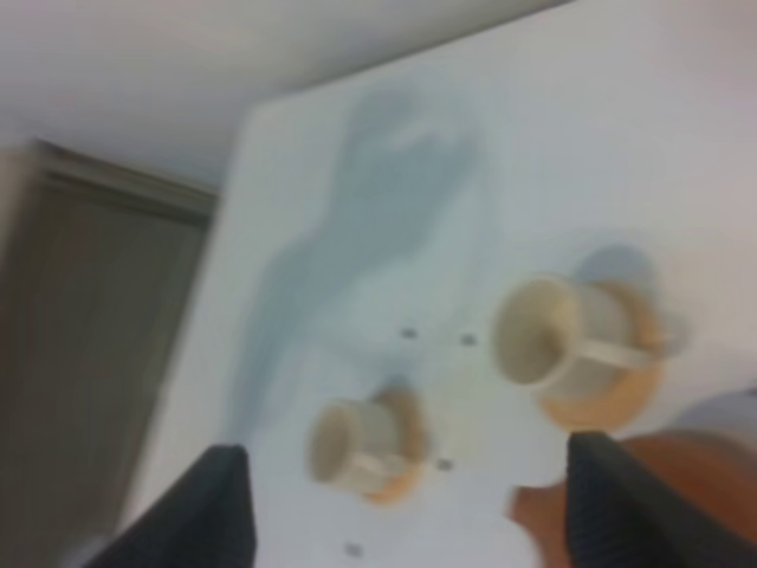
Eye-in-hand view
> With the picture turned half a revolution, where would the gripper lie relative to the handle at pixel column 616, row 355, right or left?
right
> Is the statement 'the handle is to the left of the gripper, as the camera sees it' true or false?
false
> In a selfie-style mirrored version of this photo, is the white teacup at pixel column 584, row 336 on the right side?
no
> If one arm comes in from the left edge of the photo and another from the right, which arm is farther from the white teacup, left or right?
left
